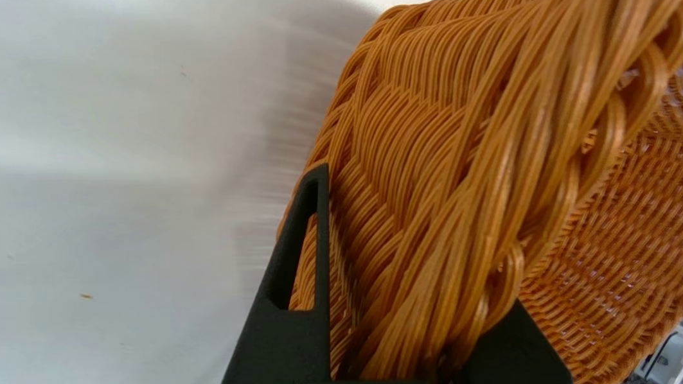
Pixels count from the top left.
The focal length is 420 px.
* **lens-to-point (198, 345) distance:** 185mm.
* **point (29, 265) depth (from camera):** 132mm.
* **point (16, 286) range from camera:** 132mm.
